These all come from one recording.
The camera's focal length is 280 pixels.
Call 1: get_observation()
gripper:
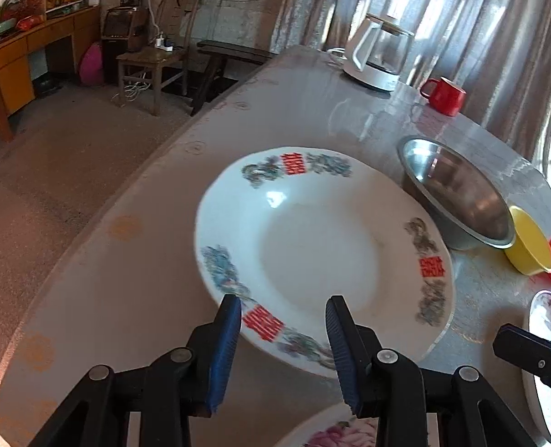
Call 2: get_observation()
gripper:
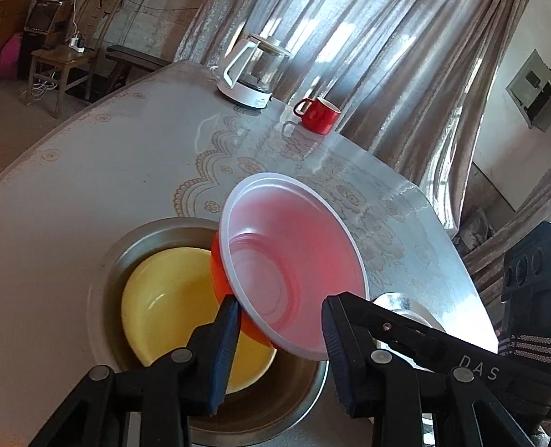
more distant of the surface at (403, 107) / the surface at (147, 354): surface at (403, 107)
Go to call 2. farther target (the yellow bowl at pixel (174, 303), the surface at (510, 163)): surface at (510, 163)
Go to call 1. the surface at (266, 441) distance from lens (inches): 4.8
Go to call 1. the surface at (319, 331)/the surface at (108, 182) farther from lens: surface at (108, 182)
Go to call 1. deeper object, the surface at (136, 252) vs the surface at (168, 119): surface at (168, 119)
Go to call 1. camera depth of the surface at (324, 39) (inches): 60.7
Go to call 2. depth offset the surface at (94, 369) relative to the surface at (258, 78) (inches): -21.1
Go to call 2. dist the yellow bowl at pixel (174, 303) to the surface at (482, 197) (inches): 119.3
